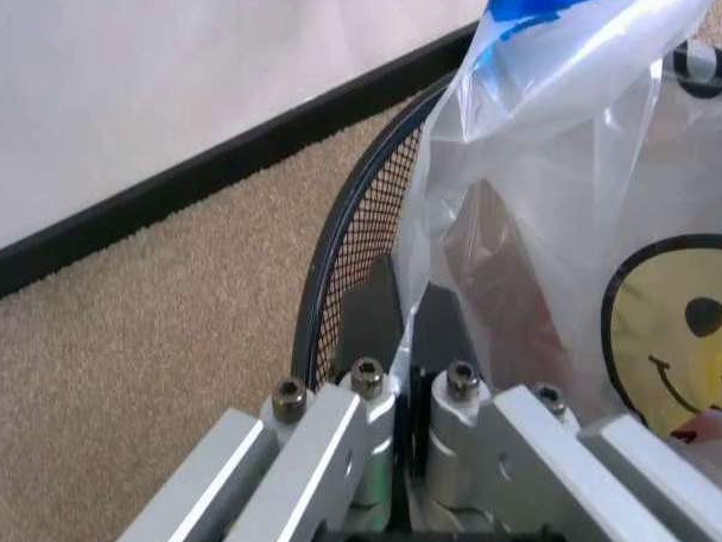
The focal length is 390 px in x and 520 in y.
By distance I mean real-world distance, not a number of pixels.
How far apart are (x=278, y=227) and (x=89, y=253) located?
238 millimetres

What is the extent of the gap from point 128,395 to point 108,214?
16.2 centimetres

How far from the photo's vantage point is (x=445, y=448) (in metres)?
0.089

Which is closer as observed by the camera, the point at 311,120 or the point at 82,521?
the point at 82,521

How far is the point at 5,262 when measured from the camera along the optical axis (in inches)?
17.20

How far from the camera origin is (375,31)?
0.454 m

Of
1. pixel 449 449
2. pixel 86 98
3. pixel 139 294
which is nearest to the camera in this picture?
pixel 449 449

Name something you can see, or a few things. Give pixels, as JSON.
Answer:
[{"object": "bag", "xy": [555, 227]}]

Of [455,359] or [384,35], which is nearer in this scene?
[455,359]

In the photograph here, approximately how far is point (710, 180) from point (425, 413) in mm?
164

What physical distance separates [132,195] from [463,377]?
0.472 meters

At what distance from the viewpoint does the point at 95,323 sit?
44.8cm

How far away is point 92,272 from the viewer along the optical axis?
470mm

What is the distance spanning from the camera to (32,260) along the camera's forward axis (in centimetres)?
45.0

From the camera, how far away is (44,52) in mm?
329

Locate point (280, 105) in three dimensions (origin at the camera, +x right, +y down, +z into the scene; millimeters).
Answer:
(-97, -150, 468)

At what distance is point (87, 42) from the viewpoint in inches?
13.27

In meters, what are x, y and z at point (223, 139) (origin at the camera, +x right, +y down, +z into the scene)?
(-0.165, -0.118, 0.464)
